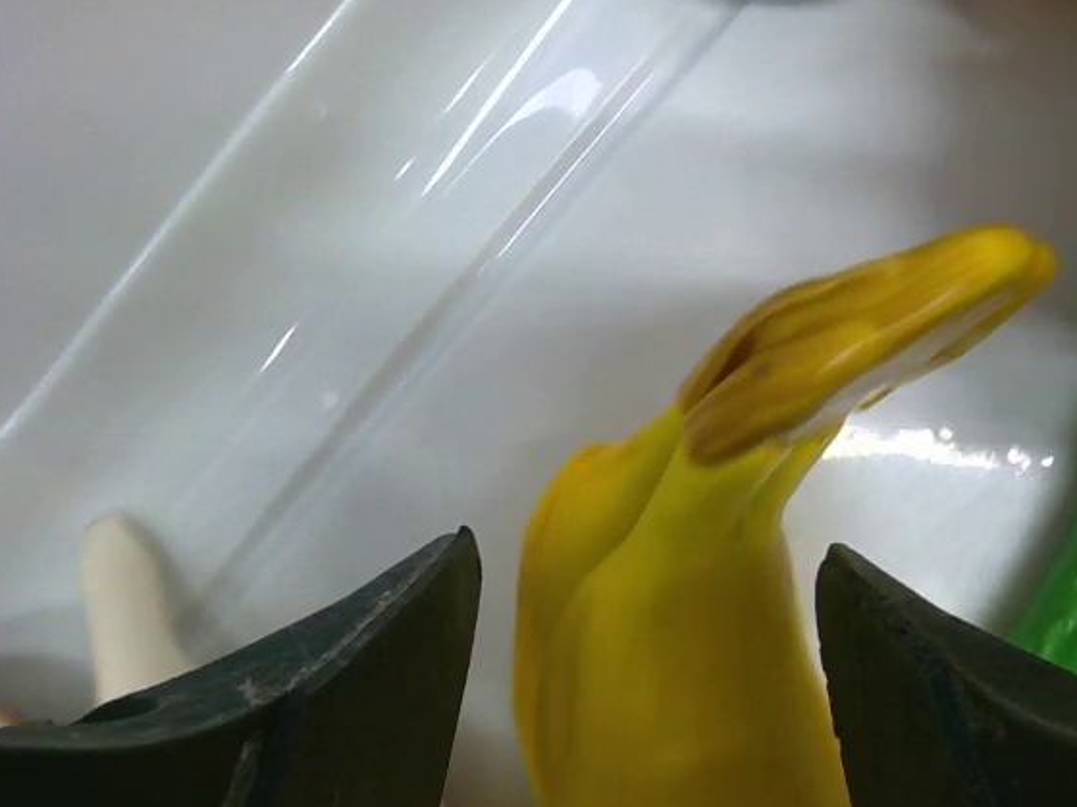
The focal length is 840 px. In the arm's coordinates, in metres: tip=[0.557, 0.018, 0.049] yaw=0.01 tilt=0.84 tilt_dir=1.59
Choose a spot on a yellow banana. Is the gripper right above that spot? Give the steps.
Yellow banana: pixel (671, 700)
Spot straight below the gripper: (642, 561)
Offset right in the picture ≈ 0.005 m
Offset up in the picture ≈ -0.021 m
Picture right, in the arm's axes = (cos(yaw), sin(yaw)) = (cos(0.01), sin(0.01)) = (1.000, 0.010)
Picture up, in the arm's axes = (-sin(yaw), cos(yaw)) = (-0.010, 1.000)
Move = offset right × picture right + offset up × picture up = 0.005 × (1.000, 0.010) + (-0.021) × (-0.010, 1.000) = (0.005, -0.021) m
New position = tip + move = (0.557, 0.018) + (0.005, -0.021) = (0.562, -0.003) m
Distance to move = √(0.005² + (-0.021)²) = 0.022 m
Lined up (within 0.02 m)? 0.022 ≥ 0.02, so no
